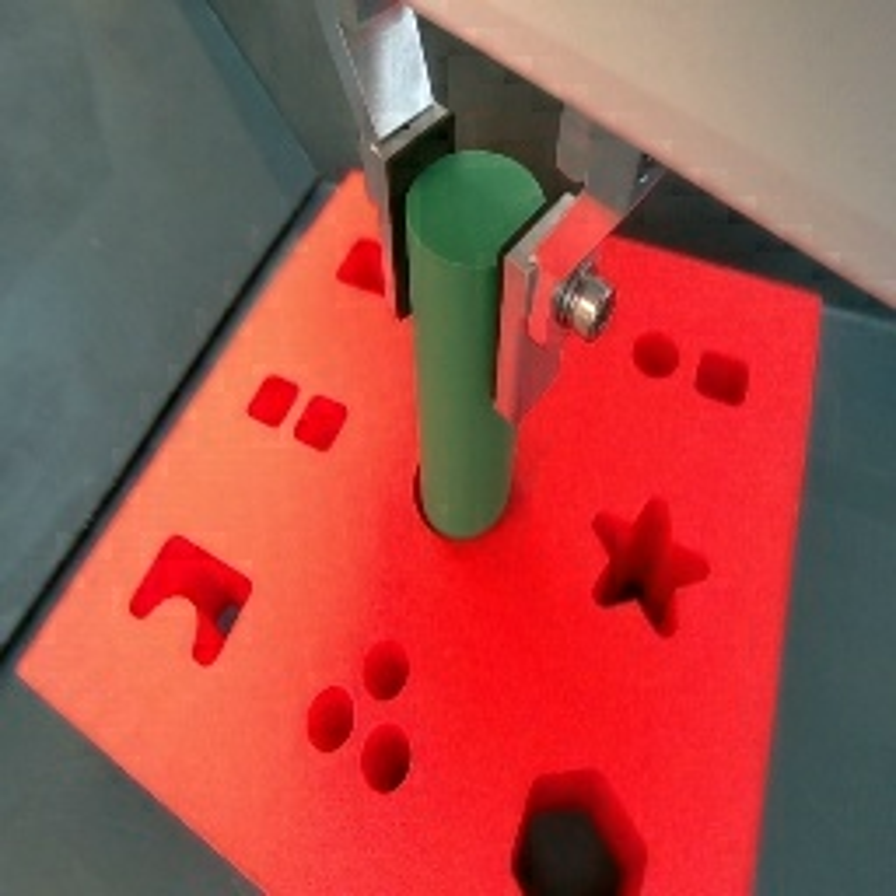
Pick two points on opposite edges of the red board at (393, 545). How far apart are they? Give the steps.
True span ≈ 23.4 cm
Endpoints: (119, 511), (786, 594)
Span in pixels = √((786 − 119)² + (594 − 511)²) = 672 px
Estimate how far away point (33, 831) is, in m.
0.206
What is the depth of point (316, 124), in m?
0.363
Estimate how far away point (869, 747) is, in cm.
18.8
